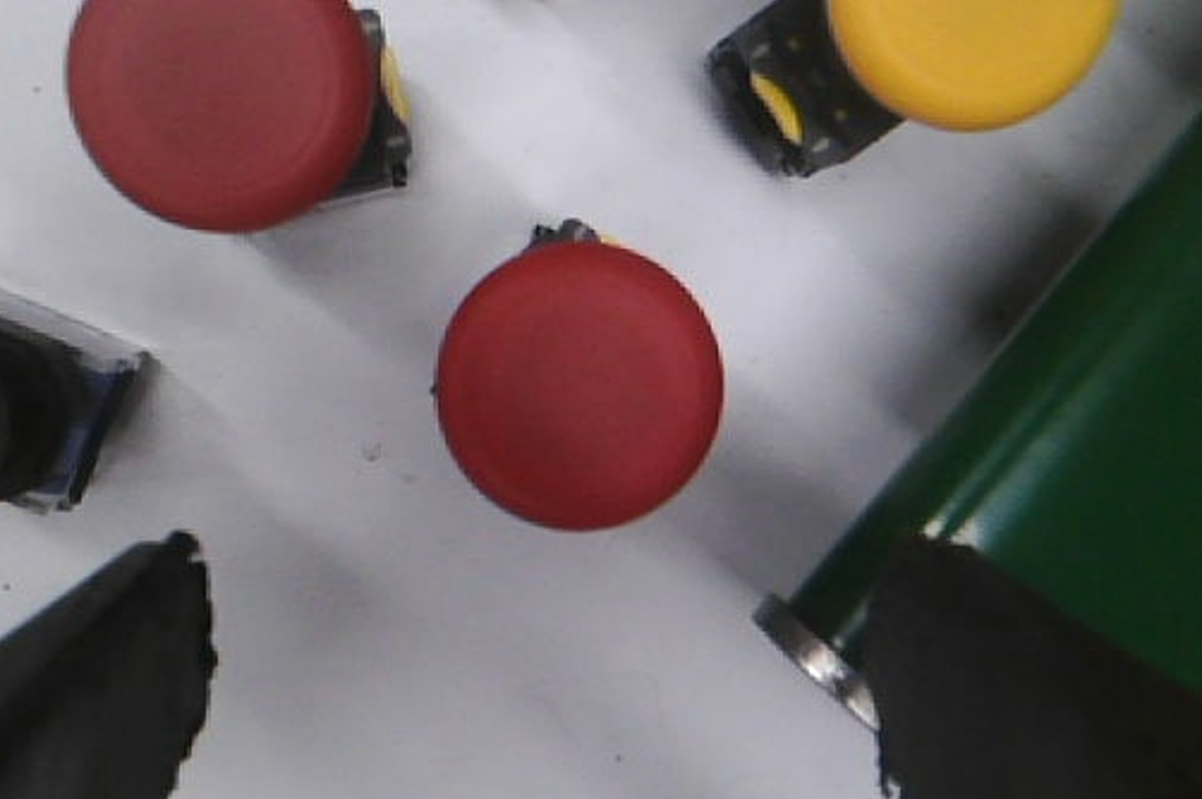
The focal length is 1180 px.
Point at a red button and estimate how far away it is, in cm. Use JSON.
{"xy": [221, 65], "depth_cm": 14.9}
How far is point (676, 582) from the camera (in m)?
0.235
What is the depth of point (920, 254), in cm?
23.2
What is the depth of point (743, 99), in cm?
22.3
